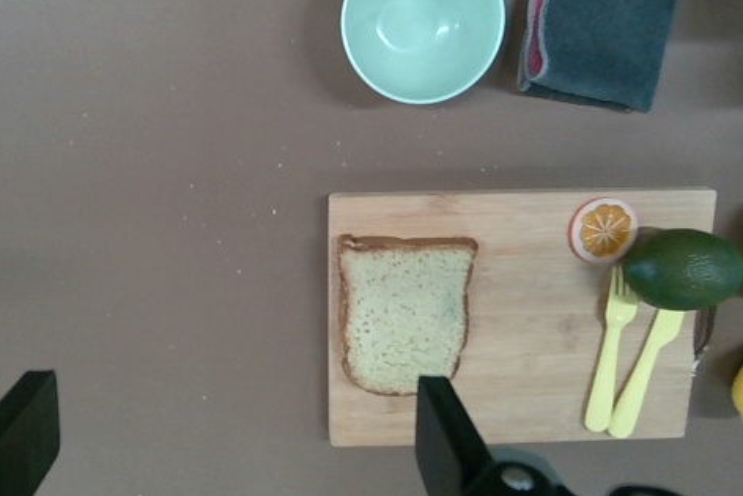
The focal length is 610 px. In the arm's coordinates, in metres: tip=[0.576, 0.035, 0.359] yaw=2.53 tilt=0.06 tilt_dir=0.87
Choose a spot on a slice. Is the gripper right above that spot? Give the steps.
Slice: at (405, 312)
Going straight down, the gripper lands at: (267, 163)
Offset right in the image ~ 0.116 m
Offset up in the image ~ -0.127 m
Image right, in the arm's axes = (cos(yaw), sin(yaw)) = (cos(2.53), sin(2.53)) = (-0.819, 0.574)
Image up, in the arm's axes = (-sin(yaw), cos(yaw)) = (-0.574, -0.819)
Move = offset right * image right + offset up * image up = 0.116 * (-0.819, 0.574) + (-0.127) * (-0.574, -0.819) = (-0.022, 0.171) m
Goal = tip + move = (0.576, 0.035) + (-0.022, 0.171) = (0.554, 0.206) m
Length of the move = sqrt((-0.022)**2 + 0.171**2) = 0.172 m
Lined up (within 0.02 m)? 0.172 >= 0.02, so no
